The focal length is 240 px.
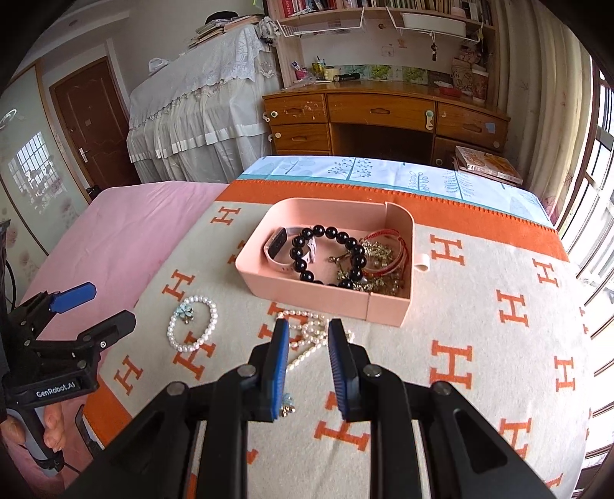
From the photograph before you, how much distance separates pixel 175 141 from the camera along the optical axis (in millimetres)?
1229

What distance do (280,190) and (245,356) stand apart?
291mm

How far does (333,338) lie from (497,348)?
20.2 centimetres

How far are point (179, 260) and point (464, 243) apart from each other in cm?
41.6

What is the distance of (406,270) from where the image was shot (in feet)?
0.720

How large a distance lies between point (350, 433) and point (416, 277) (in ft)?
0.583

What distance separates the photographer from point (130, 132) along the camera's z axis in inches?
55.90

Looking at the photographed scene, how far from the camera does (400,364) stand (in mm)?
188

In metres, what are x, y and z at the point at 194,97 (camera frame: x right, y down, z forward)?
(-0.694, -1.025, 1.040)

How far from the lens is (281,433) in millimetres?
164

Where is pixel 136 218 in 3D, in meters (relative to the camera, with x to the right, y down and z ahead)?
(-0.668, -0.179, 0.727)

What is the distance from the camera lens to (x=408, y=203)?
329 mm

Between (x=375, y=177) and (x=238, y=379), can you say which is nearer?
(x=238, y=379)

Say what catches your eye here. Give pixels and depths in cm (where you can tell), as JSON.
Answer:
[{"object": "blue flower charm", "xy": [185, 310], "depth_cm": 26.1}, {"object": "black bead bracelet", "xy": [329, 232]}, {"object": "pearl necklace", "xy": [307, 330]}, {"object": "blanket", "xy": [480, 346], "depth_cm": 17.8}, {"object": "wooden desk", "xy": [384, 115], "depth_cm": 83.9}, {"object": "pink box", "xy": [319, 296], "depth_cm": 21.6}]

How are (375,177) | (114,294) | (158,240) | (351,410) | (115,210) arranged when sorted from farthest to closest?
(115,210)
(158,240)
(114,294)
(375,177)
(351,410)

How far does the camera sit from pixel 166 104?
1.145 m

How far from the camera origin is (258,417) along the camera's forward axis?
65mm

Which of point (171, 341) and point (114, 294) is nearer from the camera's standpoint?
point (171, 341)
